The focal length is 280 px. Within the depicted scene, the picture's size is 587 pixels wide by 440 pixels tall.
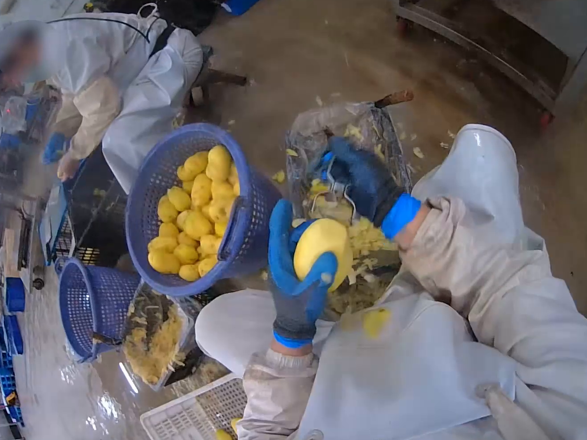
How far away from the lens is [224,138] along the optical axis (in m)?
0.632

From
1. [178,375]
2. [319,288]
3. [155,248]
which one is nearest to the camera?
[319,288]

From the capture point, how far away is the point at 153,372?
2.901ft

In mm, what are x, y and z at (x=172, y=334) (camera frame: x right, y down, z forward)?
(-530, 499, 1042)

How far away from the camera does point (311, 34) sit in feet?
3.612

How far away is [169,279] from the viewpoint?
734 mm

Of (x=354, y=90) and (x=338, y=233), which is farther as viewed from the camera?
(x=354, y=90)

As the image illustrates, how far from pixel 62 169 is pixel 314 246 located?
3.135 feet

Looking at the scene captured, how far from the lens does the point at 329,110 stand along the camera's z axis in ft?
2.047

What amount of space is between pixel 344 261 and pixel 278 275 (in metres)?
0.079

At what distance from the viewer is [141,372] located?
2.846 feet

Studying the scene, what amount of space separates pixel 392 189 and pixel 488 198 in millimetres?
149

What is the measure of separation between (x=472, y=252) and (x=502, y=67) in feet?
2.881

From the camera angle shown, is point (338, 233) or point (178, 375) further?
point (178, 375)

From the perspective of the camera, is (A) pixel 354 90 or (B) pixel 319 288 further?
(A) pixel 354 90

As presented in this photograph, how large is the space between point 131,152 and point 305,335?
779mm

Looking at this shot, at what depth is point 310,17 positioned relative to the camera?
110.6 cm

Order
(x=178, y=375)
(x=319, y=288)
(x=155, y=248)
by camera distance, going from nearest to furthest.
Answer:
(x=319, y=288), (x=155, y=248), (x=178, y=375)

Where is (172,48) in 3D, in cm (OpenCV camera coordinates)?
(-40.3, -58.1, 72.9)

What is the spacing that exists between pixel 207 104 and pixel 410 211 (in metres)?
1.158

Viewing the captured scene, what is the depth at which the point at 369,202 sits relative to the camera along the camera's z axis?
33.4cm

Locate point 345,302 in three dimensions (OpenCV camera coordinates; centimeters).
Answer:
(16.5, 26.0, 83.1)

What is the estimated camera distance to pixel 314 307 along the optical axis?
29.4 cm
